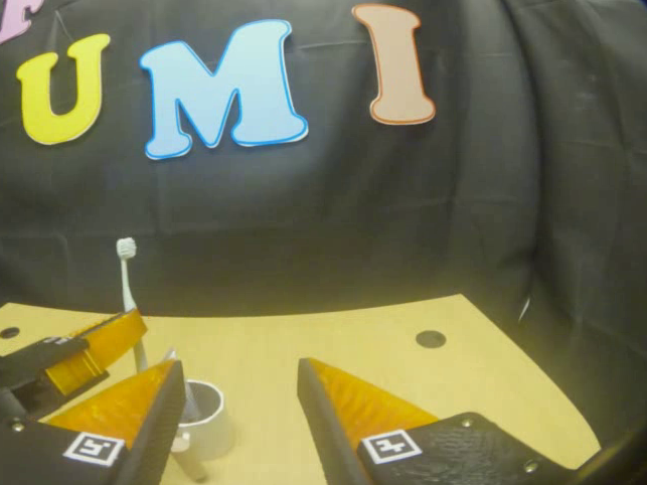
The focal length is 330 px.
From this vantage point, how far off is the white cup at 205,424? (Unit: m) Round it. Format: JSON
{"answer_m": 0.24}
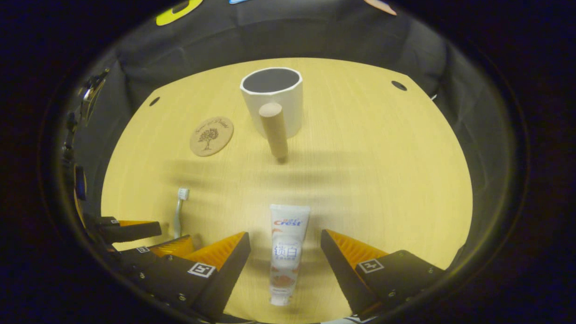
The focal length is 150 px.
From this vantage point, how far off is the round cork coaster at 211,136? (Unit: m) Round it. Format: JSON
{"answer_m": 0.24}
